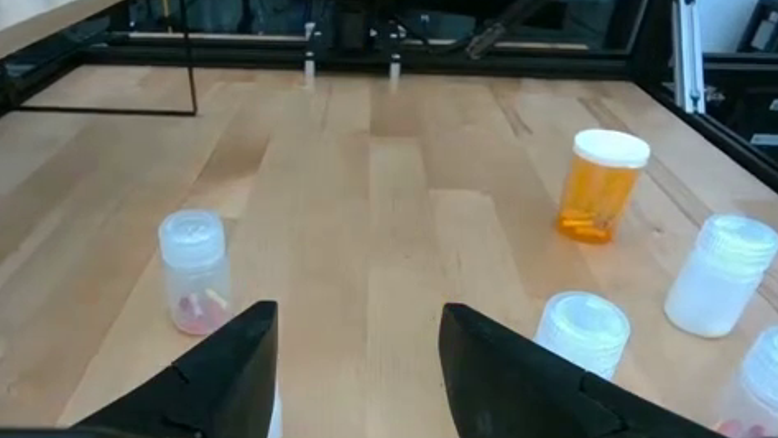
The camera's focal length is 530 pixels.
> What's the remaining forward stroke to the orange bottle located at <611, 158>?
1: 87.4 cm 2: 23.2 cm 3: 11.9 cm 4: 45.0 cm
2
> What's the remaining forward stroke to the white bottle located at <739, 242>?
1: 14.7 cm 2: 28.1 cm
1
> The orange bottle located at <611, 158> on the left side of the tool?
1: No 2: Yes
1
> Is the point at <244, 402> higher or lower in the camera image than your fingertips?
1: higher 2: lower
2
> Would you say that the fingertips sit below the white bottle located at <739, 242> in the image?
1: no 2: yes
2
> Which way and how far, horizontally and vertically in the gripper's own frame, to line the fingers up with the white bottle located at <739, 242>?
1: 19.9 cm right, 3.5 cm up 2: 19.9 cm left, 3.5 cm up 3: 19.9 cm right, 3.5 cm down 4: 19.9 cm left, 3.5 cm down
3
